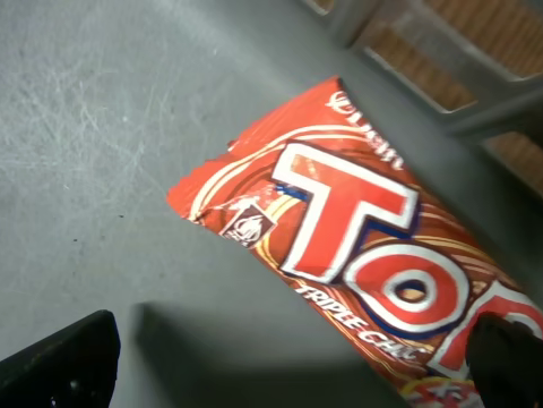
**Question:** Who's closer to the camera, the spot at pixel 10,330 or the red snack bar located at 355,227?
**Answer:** The red snack bar located at 355,227

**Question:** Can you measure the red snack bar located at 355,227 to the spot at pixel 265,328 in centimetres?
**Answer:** 4.4 cm

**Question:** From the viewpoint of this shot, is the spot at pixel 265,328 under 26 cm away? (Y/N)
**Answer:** Y

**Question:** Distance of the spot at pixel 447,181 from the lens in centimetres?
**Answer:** 10.3 cm

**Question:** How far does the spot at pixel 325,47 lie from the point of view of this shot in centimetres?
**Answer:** 10.3 cm

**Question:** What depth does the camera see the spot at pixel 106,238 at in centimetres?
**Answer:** 11.0 cm

